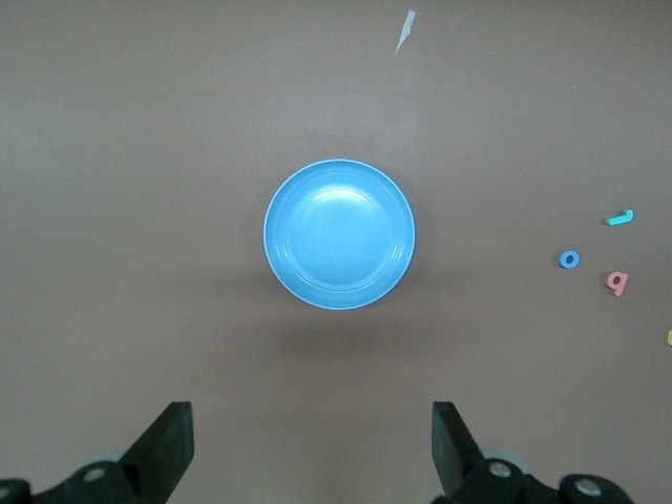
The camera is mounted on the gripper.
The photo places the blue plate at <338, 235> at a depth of 54.9 centimeters.
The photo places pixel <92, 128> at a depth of 54.1 centimeters.
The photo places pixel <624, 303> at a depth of 56.4 centimeters.
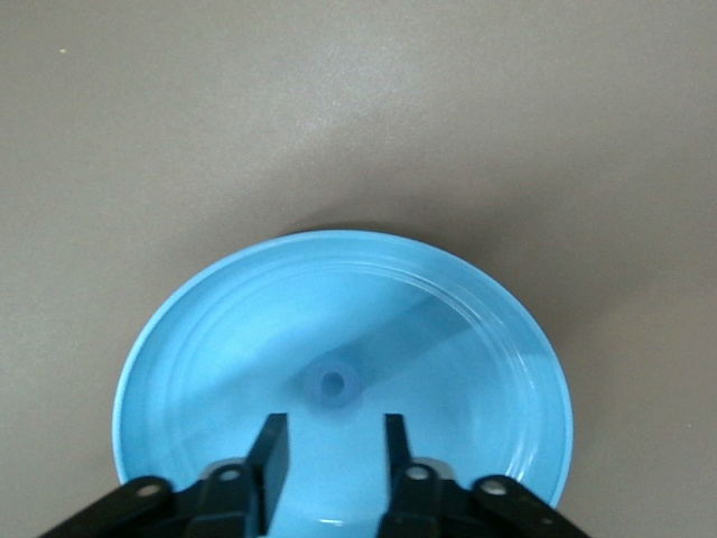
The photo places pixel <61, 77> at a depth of 17.4 centimeters.
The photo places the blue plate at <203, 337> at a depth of 19.0 centimeters.
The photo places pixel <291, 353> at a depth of 19.6 centimeters.
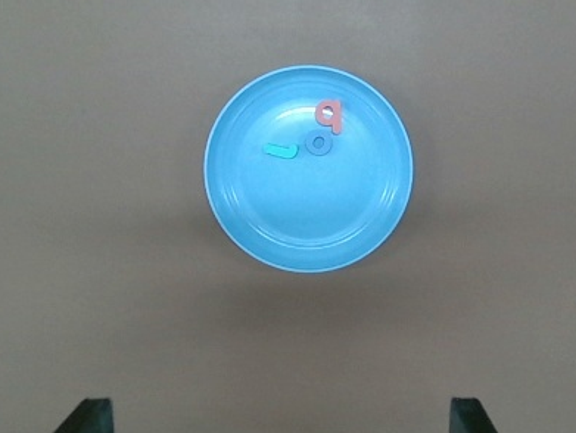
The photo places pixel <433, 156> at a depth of 55.7 centimeters.
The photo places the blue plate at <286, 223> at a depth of 56.7 centimeters.
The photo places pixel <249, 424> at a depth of 62.3 centimeters.
